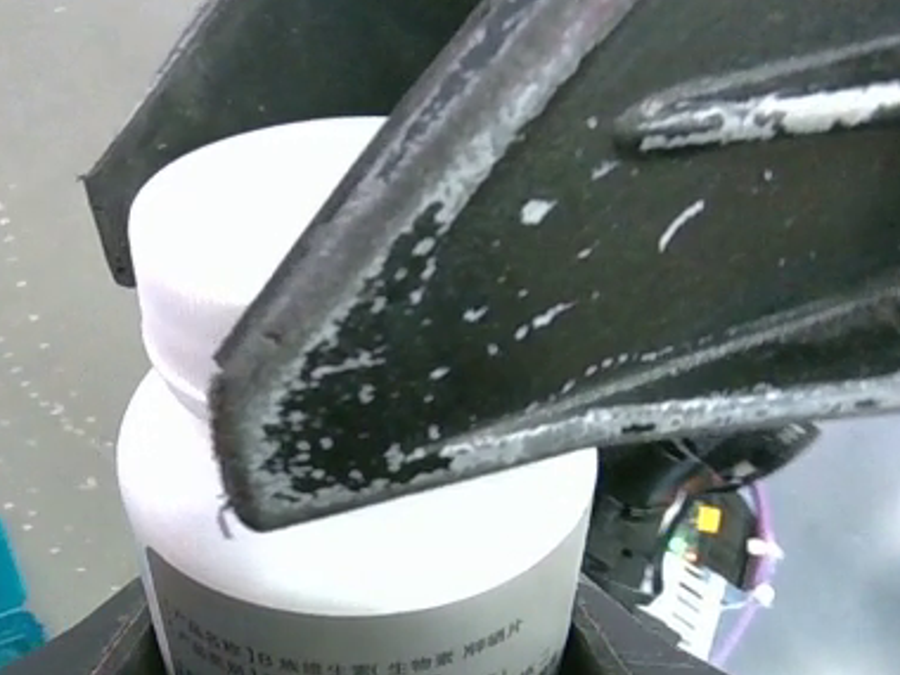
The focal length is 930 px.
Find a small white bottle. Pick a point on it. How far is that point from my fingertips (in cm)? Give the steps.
Where the fingertips would meet: at (366, 577), depth: about 14.9 cm
Small white bottle: at (361, 659), depth: about 8.5 cm
Forward = object depth - fingertip depth = 8.5 - 14.9 = -6.4 cm
Right of the fingertips: about -0.1 cm
Down from the fingertips: about -0.1 cm
Straight-line distance = sqrt(forward^2 + right^2 + down^2) = sqrt((-6.4)^2 + (-0.1)^2 + (-0.1)^2) = 6.4 cm
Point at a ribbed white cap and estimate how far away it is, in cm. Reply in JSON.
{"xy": [219, 214], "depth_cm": 7.7}
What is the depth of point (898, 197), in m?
0.070
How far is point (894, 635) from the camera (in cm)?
54.2
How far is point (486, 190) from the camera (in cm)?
5.6
